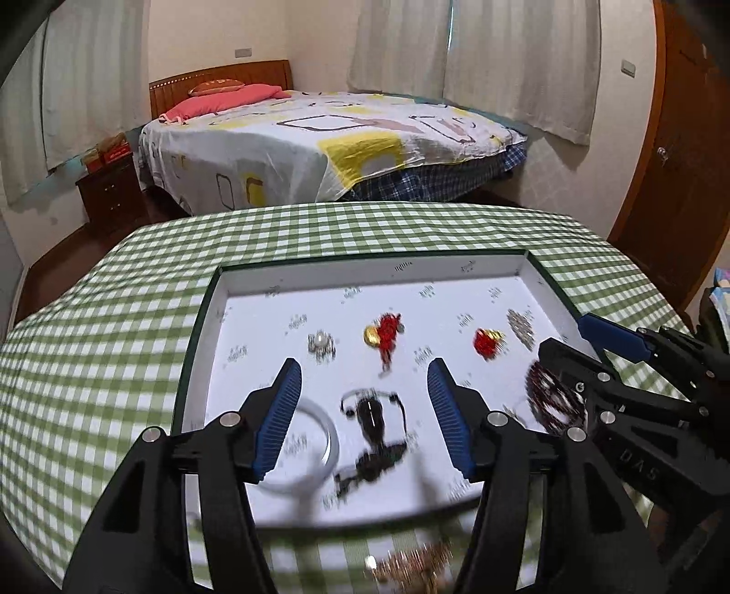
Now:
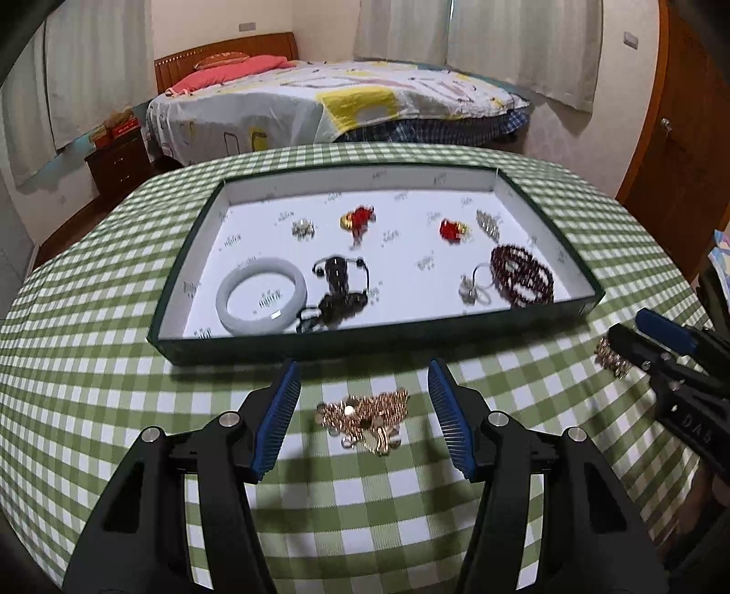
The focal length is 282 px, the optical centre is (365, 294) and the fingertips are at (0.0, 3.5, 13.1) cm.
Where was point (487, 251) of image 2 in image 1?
[523, 365]
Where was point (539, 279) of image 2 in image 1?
[573, 396]
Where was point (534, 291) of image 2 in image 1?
[569, 413]
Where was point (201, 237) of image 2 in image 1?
[201, 352]
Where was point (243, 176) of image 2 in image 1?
[244, 262]
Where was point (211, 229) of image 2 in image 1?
[210, 336]
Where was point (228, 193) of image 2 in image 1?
[226, 283]
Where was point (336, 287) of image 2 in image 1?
[374, 441]
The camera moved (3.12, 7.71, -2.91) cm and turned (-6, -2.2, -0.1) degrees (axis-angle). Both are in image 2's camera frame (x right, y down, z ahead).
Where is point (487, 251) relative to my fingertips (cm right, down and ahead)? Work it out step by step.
In image 1: (523, 365)
Lens distortion: too large to triangulate
Depth ~ 23.9 cm
Right of the camera ~ 11.1 cm
Down from the camera ~ -3.9 cm
Offset = (right, down, depth) - fingertips = (11.1, -3.9, 23.9) - (0.0, 3.5, 13.1) = (11.1, -7.4, 10.8) cm
Between the fingers? no
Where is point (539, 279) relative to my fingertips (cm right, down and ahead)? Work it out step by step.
In image 1: (573, 396)
Lens distortion: too large to triangulate
Depth ~ 20.6 cm
Right of the camera ~ 14.7 cm
Down from the camera ~ -1.3 cm
Offset = (right, down, depth) - fingertips = (14.7, -1.3, 20.6) - (0.0, 3.5, 13.1) = (14.7, -4.8, 7.5) cm
Between the fingers? no
